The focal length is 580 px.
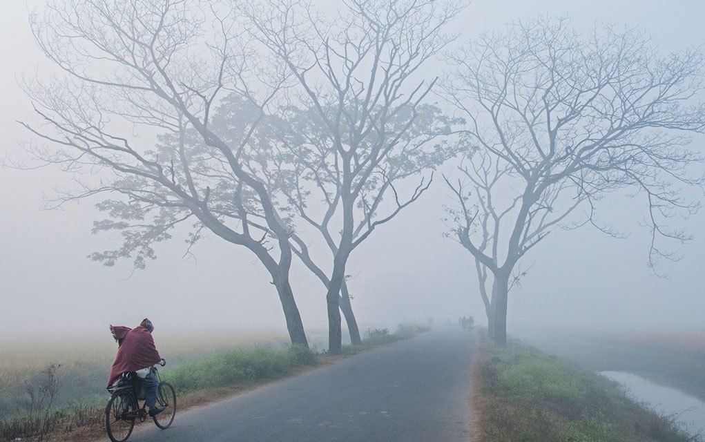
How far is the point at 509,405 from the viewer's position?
11328 mm

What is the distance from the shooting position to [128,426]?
8695 millimetres

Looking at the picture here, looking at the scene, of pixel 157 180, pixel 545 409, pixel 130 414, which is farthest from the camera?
pixel 157 180

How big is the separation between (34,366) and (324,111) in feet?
51.2

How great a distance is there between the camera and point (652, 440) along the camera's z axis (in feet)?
37.6

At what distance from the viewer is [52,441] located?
7.70 metres

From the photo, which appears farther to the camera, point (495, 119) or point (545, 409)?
point (495, 119)

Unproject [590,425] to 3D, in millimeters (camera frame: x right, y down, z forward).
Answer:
(3757, 3229, 9102)

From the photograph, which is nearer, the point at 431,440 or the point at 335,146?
the point at 431,440

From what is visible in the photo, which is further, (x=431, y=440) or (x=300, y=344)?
(x=300, y=344)

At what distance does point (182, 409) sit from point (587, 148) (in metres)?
21.7

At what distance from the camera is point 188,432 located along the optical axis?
832 centimetres

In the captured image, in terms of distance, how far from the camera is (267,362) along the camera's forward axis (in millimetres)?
15562

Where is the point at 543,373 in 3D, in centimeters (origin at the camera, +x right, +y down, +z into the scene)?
(490, 393, 1484)

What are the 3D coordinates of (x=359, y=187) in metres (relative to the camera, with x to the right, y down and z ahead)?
(0.29, -1.39, 23.91)

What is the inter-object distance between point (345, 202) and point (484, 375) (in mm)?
10699

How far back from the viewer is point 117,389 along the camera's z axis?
309 inches

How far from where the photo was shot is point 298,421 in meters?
9.02

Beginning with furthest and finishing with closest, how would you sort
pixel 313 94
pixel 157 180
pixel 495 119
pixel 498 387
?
pixel 495 119 > pixel 313 94 > pixel 157 180 > pixel 498 387

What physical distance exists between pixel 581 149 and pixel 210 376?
19871 mm

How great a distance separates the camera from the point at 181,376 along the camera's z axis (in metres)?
12.9

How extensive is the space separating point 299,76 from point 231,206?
630cm

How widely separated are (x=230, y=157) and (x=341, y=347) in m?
8.81
